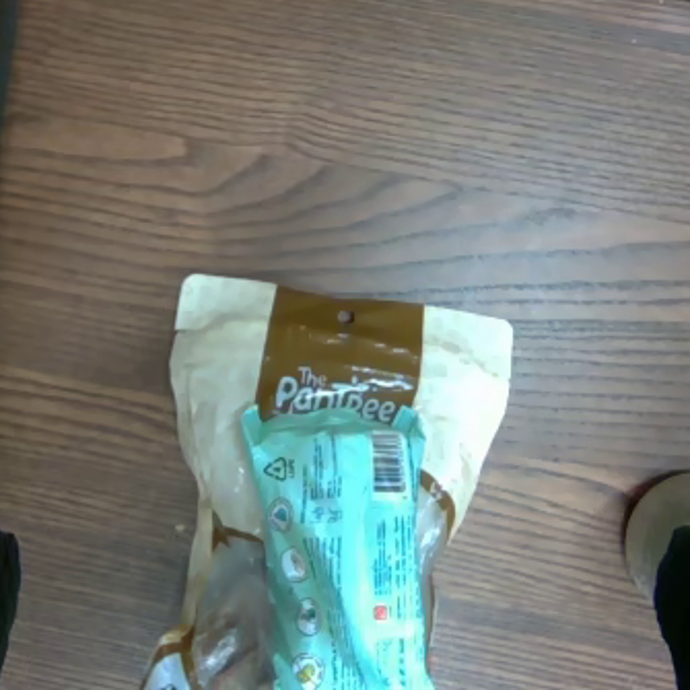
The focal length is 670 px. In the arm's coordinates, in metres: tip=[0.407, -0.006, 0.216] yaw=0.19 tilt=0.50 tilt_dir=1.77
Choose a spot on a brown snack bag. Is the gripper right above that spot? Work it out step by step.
Brown snack bag: pixel (289, 351)
Spot straight below the gripper: (330, 420)
Offset right in the picture ≈ -0.018 m
Offset up in the picture ≈ 0.029 m
Picture right, in the arm's axes = (cos(yaw), sin(yaw)) = (cos(0.19), sin(0.19)) = (0.982, 0.189)
Picture up, in the arm's axes = (-sin(yaw), cos(yaw)) = (-0.189, 0.982)
Move = offset right * picture right + offset up * picture up = -0.018 * (0.982, 0.189) + 0.029 * (-0.189, 0.982) = (-0.023, 0.025) m
New position = tip + move = (0.407, -0.006) + (-0.023, 0.025) = (0.384, 0.019) m
Distance to move = sqrt((-0.023)^2 + 0.025^2) = 0.034 m
Lined up (within 0.02 m)? 0.034 >= 0.02, so no
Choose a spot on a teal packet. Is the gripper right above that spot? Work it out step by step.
Teal packet: pixel (334, 460)
Spot straight below the gripper: (330, 420)
Offset right in the picture ≈ 0.002 m
Offset up in the picture ≈ -0.015 m
Picture right, in the arm's axes = (cos(yaw), sin(yaw)) = (cos(0.19), sin(0.19)) = (0.982, 0.189)
Picture up, in the arm's axes = (-sin(yaw), cos(yaw)) = (-0.189, 0.982)
Move = offset right * picture right + offset up * picture up = 0.002 * (0.982, 0.189) + (-0.015) * (-0.189, 0.982) = (0.005, -0.014) m
New position = tip + move = (0.407, -0.006) + (0.005, -0.014) = (0.412, -0.020) m
Distance to move = sqrt(0.005^2 + (-0.014)^2) = 0.015 m
Lined up (within 0.02 m)? 0.015 < 0.02, so yes
